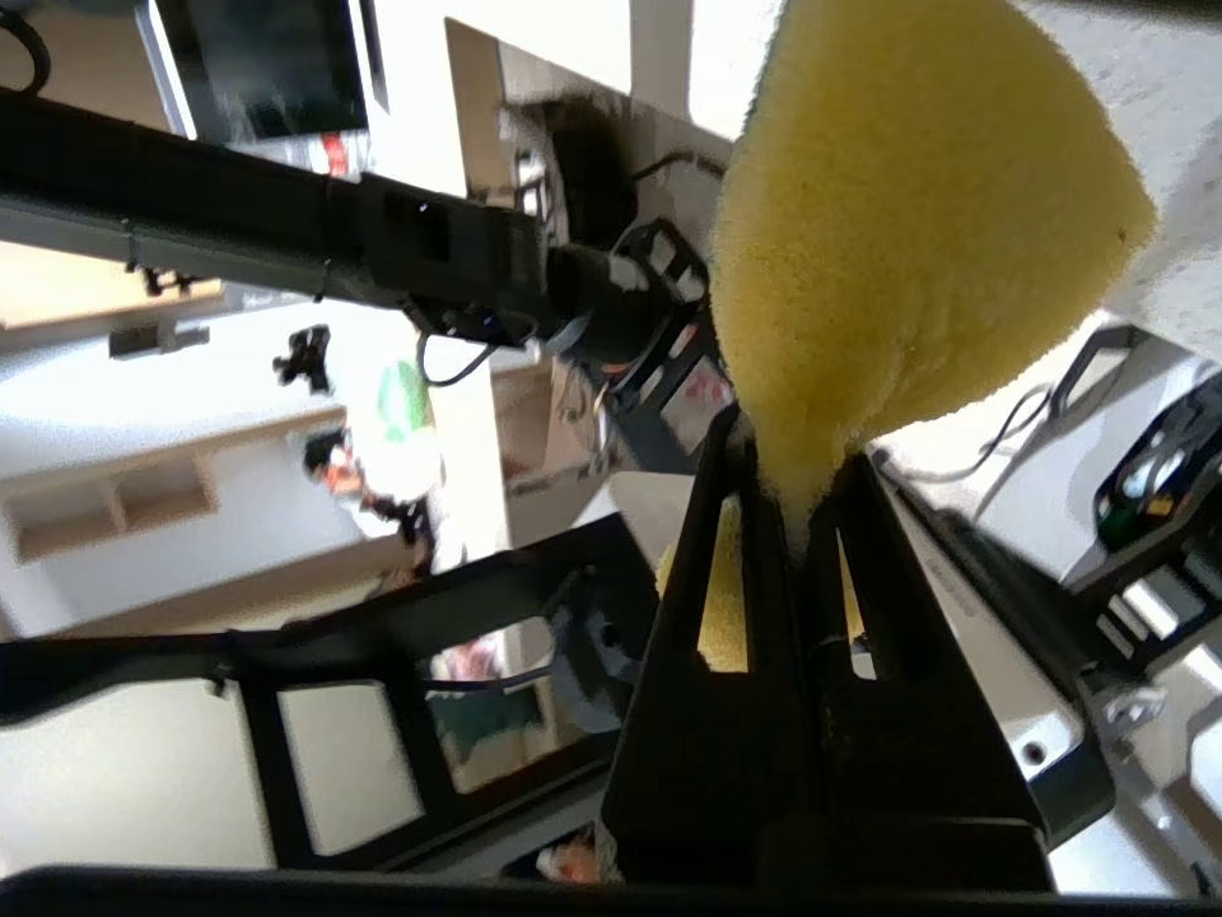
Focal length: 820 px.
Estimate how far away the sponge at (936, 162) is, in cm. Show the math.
True size ≈ 5.2 cm
Opposite edges: (715, 326), (1072, 62)
Size in pixels = √((1072 - 715)² + (326 - 62)²) = 444 px
Distance from the camera = focal length × true size / size in pixels = 820 × 5.2 / 444 = 9.6 cm
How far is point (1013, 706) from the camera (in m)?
0.40
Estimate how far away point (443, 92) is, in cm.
109.4
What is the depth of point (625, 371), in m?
0.62
